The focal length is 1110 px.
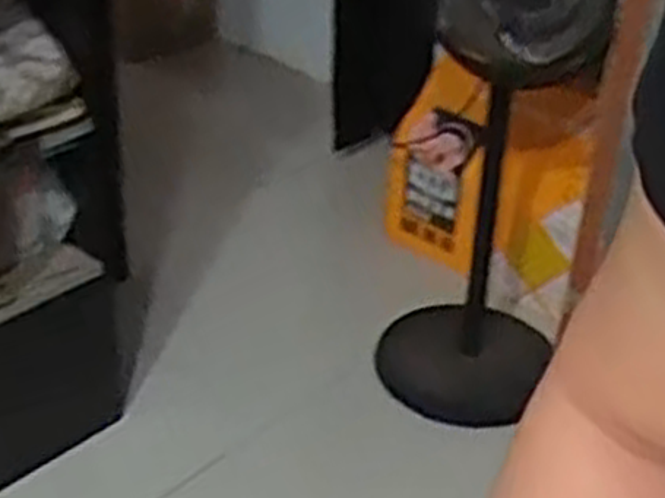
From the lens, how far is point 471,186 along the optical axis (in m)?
2.12

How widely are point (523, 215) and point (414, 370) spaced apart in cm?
36.7

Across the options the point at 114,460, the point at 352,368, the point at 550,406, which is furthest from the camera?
the point at 352,368

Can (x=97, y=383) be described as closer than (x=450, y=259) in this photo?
Yes

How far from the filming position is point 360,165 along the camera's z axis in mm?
2331

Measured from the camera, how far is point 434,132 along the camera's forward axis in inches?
82.56

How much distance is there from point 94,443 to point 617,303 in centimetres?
151.3

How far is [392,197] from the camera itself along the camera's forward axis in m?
2.26

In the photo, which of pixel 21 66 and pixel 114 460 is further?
pixel 114 460

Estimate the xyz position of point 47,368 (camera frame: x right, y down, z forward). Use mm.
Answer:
(-434, 183, 1740)

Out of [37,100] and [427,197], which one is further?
[427,197]

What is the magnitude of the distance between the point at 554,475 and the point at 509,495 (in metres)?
0.02

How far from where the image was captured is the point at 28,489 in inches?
66.73

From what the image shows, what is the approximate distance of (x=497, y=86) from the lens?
1838 mm

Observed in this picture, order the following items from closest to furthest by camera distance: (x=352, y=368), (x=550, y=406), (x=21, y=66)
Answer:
1. (x=550, y=406)
2. (x=21, y=66)
3. (x=352, y=368)

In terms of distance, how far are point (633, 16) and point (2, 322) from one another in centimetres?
94.9

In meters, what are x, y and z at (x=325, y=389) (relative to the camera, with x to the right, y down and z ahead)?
(-0.013, 0.256, 2.034)

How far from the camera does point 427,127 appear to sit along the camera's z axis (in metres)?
2.10

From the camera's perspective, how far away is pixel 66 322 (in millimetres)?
1699

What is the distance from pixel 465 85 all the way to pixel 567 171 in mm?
247

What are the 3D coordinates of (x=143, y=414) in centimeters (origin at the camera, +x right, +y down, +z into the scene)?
(-30.7, 27.1, 185.1)

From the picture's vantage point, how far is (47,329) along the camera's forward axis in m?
1.68

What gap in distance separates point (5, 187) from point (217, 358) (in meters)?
0.63
